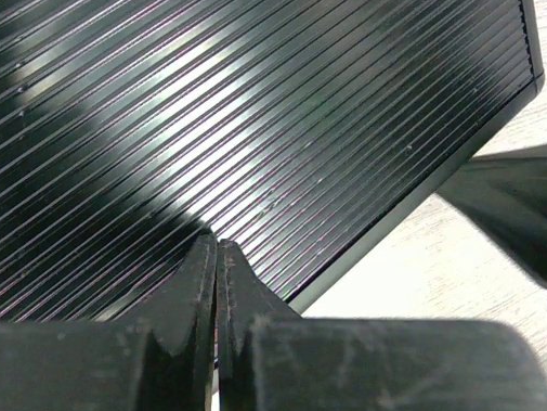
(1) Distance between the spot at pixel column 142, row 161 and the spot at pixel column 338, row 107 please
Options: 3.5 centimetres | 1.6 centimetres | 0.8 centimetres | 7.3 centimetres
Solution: 7.3 centimetres
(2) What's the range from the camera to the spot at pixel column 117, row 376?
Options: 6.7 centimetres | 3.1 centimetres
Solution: 3.1 centimetres
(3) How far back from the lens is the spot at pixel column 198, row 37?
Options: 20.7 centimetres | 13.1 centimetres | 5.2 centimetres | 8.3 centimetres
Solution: 13.1 centimetres
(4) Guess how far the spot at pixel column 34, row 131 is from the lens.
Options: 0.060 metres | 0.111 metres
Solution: 0.111 metres
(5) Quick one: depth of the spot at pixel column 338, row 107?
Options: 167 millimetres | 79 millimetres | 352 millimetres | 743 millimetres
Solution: 167 millimetres
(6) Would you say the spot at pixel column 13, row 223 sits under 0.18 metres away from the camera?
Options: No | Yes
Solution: Yes
